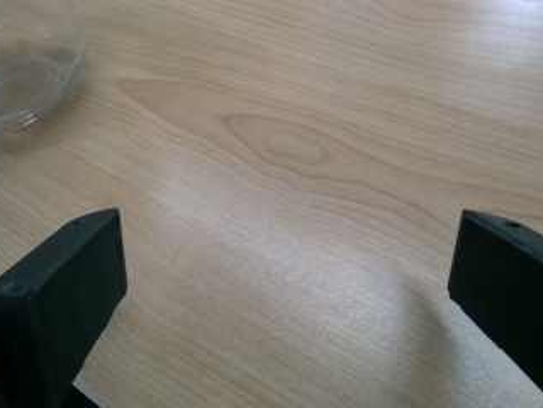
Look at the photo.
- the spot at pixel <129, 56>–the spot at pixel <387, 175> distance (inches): 5
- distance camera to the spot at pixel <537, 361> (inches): 3
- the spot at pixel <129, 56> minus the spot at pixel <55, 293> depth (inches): 4
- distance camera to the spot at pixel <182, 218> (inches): 5
